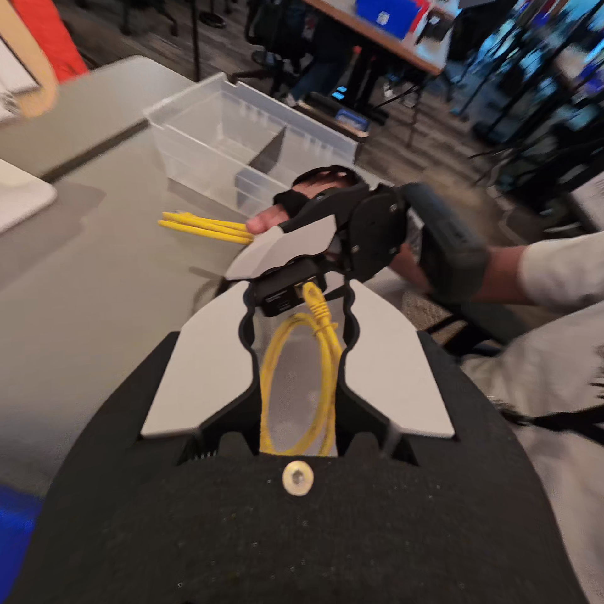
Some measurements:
### How far off is the point at 537,58 from whoever took this picture?
(A) 332.9 cm (B) 160.8 cm
A

### I need the actual distance from the point at 106,376 to the point at 92,373, not the on-screen one.
(A) 5.9 cm (B) 2.8 cm (C) 1.3 cm (D) 12.4 cm
C

### How far away does the point at 379,168 sit from the point where this was shot?
(A) 110.9 cm (B) 202.2 cm
B

### depth of the point at 313,19
(A) 85.5 cm (B) 47.5 cm (C) 26.4 cm (D) 153.9 cm
D

### Say which is more distant from the camera: the point at 25,394 or the point at 27,249.
(A) the point at 25,394 (B) the point at 27,249
B

### How much distance lies between the point at 27,249 and the point at 379,168, point to point?
(A) 219.9 cm (B) 349.8 cm
A

